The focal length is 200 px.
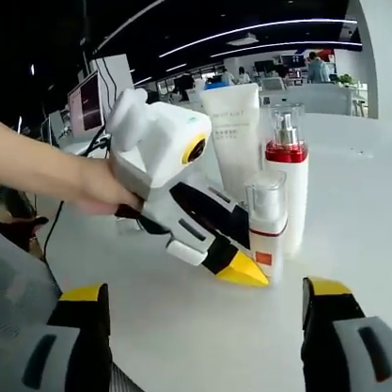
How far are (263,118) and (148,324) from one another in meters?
0.233

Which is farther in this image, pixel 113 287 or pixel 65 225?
pixel 65 225

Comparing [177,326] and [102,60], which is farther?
[102,60]

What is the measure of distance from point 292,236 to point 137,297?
19.0 cm

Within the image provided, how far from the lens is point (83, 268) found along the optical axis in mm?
269

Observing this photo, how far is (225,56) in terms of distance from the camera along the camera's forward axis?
424.3 cm

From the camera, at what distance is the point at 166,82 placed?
4767 millimetres

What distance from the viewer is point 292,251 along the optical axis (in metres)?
0.201

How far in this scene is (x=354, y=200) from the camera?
0.245 metres

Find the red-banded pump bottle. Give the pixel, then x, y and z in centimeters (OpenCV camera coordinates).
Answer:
(290, 192), at (8.6, -0.3, 16.4)

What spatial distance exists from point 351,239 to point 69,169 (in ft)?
1.075

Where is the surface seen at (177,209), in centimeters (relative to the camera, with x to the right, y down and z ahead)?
(-1.5, 1.2, 16.8)

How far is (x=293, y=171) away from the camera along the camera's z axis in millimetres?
153

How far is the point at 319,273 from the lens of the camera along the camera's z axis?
172mm

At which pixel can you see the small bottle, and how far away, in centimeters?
(266, 220), 13.6 centimeters

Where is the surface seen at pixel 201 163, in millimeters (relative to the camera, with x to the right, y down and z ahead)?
(15, -85, 524)

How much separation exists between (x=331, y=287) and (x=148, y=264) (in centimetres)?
22.7

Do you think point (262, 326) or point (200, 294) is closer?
point (262, 326)

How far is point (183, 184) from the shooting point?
191 mm

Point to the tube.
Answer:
[235, 145]
